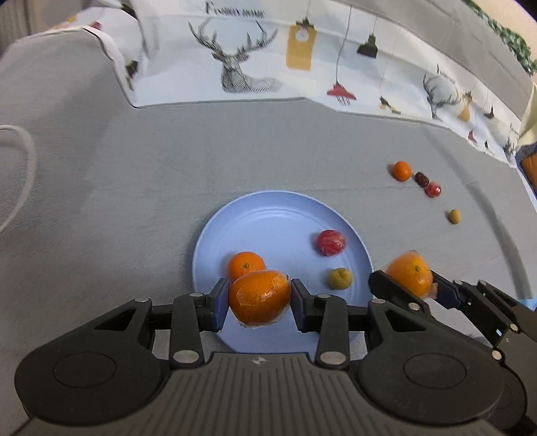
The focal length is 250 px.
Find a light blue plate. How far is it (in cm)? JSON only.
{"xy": [269, 215], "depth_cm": 29.1}
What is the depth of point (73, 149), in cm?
21.0
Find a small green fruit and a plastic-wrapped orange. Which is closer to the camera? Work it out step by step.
Small green fruit: at (340, 277), depth ~ 25.6 cm
Plastic-wrapped orange: at (260, 297), depth ~ 12.4 cm
Comparison: 12.4 < 25.6
Closer to the camera: plastic-wrapped orange
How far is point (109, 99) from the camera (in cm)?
28.3
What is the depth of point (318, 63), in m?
0.48
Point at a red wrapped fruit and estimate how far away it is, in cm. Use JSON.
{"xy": [433, 189], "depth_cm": 38.6}
